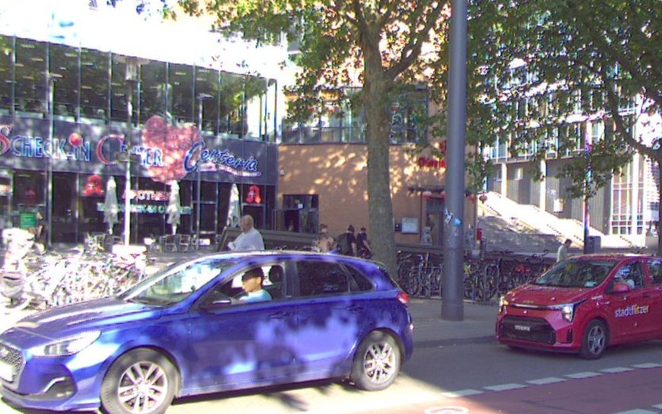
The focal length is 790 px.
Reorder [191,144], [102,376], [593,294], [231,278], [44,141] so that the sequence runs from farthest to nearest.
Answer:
[191,144] > [44,141] > [593,294] > [231,278] > [102,376]

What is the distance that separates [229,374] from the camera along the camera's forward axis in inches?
291

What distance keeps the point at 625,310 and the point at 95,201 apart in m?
34.0

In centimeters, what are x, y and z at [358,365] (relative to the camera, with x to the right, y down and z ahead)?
(30, 161, 831)

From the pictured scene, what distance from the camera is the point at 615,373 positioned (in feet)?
30.3

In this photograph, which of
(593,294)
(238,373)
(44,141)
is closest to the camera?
(238,373)

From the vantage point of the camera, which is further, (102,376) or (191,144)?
(191,144)

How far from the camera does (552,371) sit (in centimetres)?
941

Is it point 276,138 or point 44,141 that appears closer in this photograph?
point 44,141

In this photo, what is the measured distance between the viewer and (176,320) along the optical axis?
7149 mm

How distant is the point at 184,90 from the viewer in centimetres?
5219

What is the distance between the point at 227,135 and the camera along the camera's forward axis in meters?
45.2

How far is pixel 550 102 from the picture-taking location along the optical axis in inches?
1193

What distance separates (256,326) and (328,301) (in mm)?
881

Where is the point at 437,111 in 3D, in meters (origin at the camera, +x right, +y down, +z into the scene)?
(2.51, -2.14, 18.38)

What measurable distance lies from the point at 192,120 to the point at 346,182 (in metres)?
8.96

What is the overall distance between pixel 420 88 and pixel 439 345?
24.9 ft

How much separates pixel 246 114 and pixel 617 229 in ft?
138

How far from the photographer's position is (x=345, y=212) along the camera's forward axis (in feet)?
147

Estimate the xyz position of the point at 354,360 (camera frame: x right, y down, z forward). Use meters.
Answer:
(0.25, 1.56, 8.31)

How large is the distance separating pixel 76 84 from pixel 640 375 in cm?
4830

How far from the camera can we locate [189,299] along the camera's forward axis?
24.0ft

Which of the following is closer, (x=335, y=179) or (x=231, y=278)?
(x=231, y=278)
